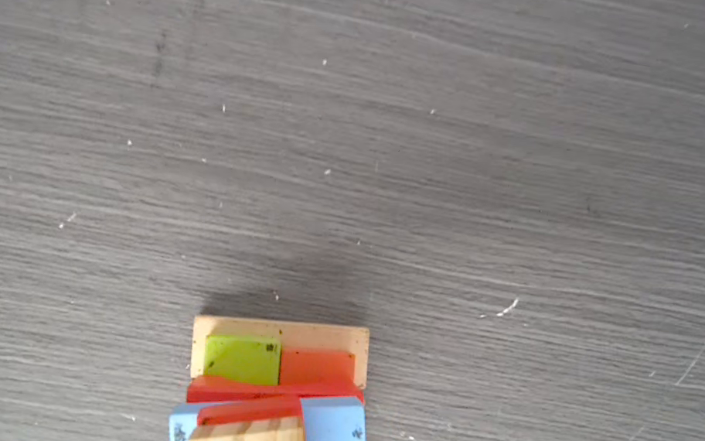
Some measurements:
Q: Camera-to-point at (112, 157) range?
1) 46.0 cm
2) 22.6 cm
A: 2) 22.6 cm
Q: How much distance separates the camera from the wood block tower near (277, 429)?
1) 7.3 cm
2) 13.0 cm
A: 2) 13.0 cm
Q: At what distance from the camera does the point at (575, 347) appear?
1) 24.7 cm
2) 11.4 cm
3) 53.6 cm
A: 1) 24.7 cm
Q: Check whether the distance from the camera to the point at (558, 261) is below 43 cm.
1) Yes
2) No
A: 1) Yes
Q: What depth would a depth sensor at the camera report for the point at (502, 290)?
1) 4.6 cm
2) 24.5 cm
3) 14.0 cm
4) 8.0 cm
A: 2) 24.5 cm
